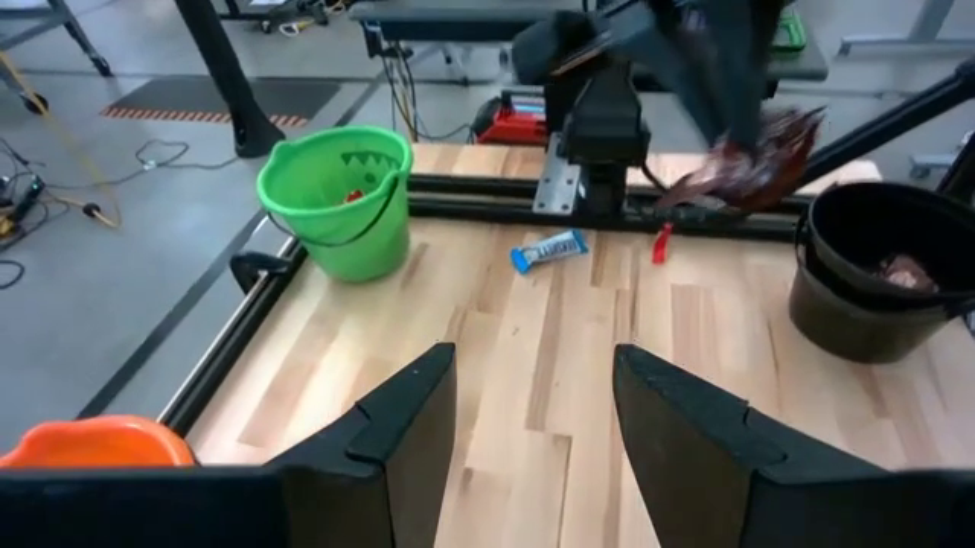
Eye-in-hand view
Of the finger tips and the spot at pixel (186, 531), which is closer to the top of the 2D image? The finger tips.
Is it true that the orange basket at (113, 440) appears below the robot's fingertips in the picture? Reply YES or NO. YES.
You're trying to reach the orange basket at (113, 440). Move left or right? left
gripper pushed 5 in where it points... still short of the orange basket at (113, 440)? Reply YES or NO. YES.
